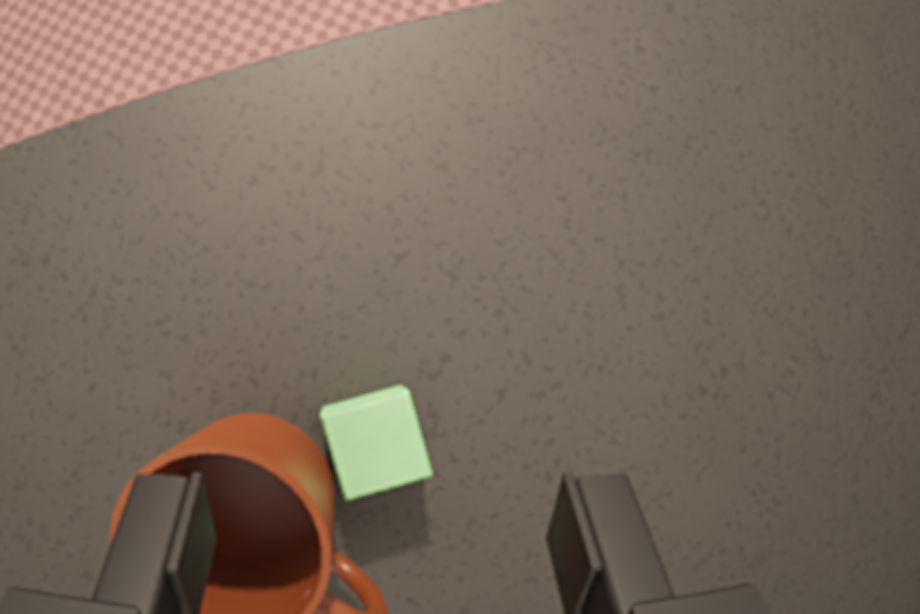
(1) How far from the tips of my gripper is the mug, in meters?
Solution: 0.231
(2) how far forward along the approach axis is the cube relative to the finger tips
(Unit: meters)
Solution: 0.141
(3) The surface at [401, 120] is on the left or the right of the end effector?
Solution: right
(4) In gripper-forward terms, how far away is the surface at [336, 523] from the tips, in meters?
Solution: 0.147
